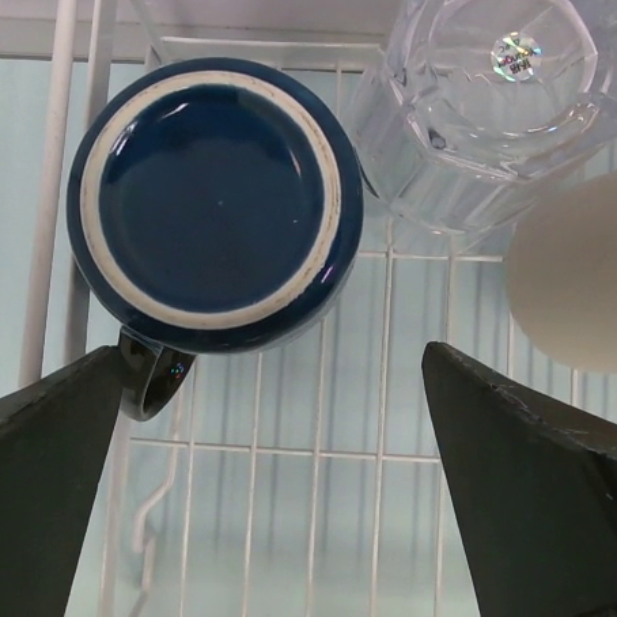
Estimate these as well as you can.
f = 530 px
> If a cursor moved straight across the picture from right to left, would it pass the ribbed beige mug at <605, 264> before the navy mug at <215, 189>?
Yes.
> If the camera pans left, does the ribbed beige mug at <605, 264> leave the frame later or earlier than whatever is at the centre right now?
Earlier.
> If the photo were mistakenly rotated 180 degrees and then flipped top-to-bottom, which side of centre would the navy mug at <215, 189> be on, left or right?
Right.
